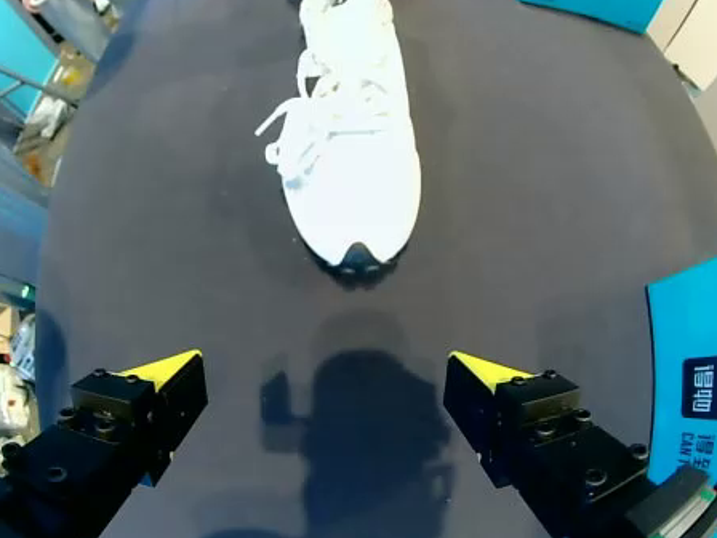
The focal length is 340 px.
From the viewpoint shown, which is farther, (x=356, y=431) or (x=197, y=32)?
(x=197, y=32)

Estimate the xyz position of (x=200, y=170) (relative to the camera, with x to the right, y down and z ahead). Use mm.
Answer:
(-144, -89, 275)

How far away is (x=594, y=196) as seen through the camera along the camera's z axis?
266 mm

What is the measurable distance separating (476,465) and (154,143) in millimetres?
419

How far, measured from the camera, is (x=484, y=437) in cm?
8.4

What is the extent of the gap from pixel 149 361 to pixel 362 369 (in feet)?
0.58

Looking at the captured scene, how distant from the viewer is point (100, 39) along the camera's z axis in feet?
2.75

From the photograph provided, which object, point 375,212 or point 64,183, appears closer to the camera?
point 375,212

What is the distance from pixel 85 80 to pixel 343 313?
2.23m

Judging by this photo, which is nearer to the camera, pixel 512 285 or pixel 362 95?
pixel 362 95

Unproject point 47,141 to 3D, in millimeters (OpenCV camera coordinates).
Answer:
(-1775, -685, 1202)

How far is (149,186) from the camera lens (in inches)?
10.76

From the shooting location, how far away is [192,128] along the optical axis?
0.29 m

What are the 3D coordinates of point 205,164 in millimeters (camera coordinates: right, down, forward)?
(-140, -95, 277)

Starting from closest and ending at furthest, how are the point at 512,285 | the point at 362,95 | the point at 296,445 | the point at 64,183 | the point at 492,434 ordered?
the point at 492,434
the point at 362,95
the point at 296,445
the point at 512,285
the point at 64,183

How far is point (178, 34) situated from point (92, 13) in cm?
114.9

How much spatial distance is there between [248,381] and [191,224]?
0.14 meters

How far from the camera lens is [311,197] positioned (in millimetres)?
206

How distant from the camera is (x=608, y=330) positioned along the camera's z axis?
9.39 inches

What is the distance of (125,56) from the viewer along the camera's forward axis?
321 mm

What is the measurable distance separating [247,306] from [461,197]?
0.633ft

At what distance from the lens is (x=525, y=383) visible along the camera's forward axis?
8.1cm

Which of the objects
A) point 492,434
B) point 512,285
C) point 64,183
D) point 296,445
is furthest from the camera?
point 64,183
